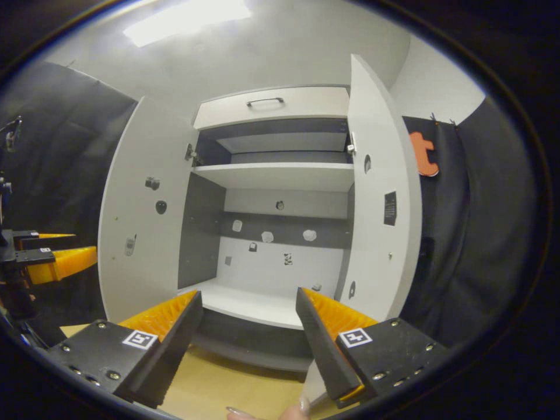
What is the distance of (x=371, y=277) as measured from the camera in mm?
210

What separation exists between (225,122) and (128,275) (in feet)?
1.710

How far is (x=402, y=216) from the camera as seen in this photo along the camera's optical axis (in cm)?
14.9

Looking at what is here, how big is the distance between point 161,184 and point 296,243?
48.5 centimetres

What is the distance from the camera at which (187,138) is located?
1.497 ft

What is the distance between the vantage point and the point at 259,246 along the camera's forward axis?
0.674m

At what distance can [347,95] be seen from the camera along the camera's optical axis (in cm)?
40.0

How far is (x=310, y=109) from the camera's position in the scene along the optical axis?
0.417 metres

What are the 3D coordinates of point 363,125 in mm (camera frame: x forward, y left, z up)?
(267, -150, 162)

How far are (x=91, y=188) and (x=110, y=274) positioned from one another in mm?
691

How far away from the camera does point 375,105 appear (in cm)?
18.4

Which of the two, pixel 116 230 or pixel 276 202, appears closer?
pixel 116 230

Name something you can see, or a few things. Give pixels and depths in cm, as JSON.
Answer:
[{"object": "cabinet", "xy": [276, 175], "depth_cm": 51.5}]

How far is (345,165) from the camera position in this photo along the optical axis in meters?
0.405

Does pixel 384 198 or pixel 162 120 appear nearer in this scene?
pixel 384 198

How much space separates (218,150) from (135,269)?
0.543m

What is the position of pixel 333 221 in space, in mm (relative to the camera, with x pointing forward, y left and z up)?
(634, -191, -44)
